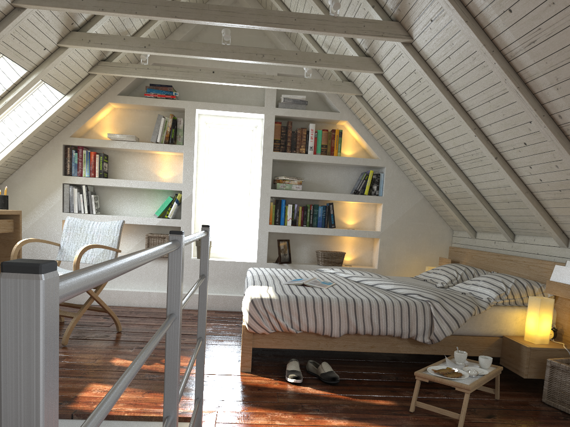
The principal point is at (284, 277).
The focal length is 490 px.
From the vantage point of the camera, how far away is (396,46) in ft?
9.46

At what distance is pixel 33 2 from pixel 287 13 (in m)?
1.31

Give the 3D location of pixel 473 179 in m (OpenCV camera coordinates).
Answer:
(1.30, -0.68, 3.38)

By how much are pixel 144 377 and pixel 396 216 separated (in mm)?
2867

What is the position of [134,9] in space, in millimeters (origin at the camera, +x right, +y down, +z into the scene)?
(-781, -1394, 2549)

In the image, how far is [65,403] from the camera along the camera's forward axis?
2.15 metres

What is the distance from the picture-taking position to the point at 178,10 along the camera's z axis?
2564 mm

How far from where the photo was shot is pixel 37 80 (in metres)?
3.21

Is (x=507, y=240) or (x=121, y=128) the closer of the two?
(x=507, y=240)

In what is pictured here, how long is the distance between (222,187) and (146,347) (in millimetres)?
4038

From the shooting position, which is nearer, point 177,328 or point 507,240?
point 177,328

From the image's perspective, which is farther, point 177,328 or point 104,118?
point 104,118

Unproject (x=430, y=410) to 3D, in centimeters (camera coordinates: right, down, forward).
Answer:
(67, 61, 225)

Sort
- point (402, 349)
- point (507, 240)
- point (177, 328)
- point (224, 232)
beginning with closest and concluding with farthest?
point (177, 328)
point (402, 349)
point (507, 240)
point (224, 232)

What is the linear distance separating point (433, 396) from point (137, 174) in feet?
10.8

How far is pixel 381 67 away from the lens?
10.7 feet

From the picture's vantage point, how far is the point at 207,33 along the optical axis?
4.41 meters

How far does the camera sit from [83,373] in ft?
8.42

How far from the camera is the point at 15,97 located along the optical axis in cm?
318

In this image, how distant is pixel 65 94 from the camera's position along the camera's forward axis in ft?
12.2

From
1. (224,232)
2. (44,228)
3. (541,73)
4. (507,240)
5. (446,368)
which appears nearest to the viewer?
(541,73)

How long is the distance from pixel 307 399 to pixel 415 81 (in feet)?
6.64

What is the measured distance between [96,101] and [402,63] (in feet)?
8.73
